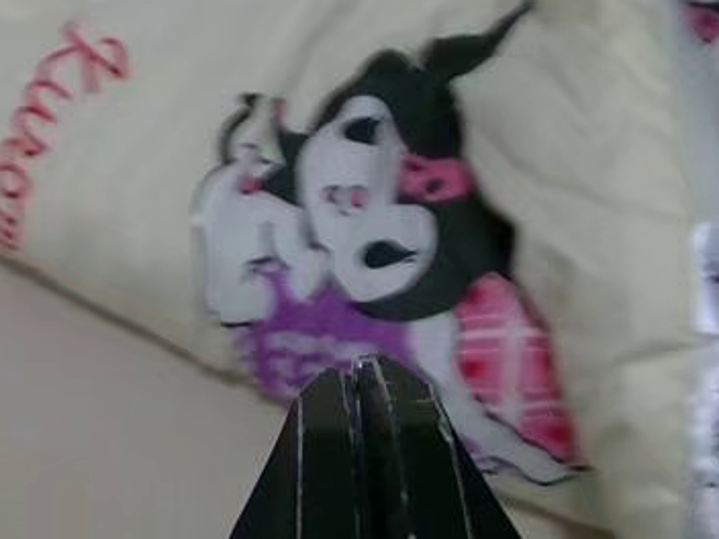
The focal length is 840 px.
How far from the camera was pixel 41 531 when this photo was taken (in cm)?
39.0

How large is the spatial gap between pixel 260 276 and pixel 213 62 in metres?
0.13

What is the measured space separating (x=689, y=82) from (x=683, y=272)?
0.09 metres

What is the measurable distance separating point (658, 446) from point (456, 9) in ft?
0.87

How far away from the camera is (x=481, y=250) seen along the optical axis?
1.226 ft

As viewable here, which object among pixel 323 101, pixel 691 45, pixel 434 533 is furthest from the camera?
pixel 323 101

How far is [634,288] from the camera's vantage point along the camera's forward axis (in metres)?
0.31

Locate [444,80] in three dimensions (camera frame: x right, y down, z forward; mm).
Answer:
(43, -98, 434)

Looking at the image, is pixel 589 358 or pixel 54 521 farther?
pixel 54 521

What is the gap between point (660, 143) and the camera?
32.5 cm

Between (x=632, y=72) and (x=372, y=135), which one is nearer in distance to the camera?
(x=632, y=72)

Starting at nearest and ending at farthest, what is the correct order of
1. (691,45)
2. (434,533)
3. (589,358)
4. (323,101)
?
(434,533)
(589,358)
(691,45)
(323,101)

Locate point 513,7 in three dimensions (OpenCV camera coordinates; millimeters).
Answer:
(81, -139, 446)

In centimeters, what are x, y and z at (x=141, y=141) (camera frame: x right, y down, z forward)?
(-11.3, -6.7, 42.6)

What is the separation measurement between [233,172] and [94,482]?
167 mm

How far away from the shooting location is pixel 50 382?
1.407 feet

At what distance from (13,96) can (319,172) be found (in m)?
0.18

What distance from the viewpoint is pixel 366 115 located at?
41.6cm

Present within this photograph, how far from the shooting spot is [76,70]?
441 millimetres

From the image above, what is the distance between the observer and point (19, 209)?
0.44 meters

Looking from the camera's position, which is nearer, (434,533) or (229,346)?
(434,533)

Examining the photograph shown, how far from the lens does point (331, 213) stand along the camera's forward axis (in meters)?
0.39

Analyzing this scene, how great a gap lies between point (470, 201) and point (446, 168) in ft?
0.08
